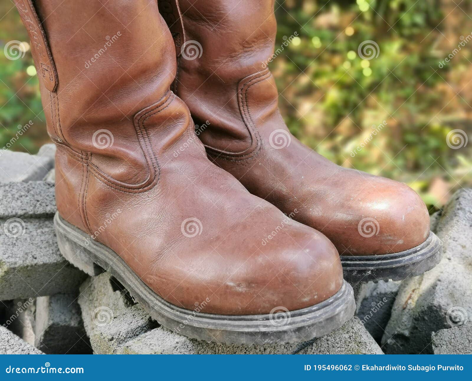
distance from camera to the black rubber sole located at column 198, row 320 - 700 millimetres
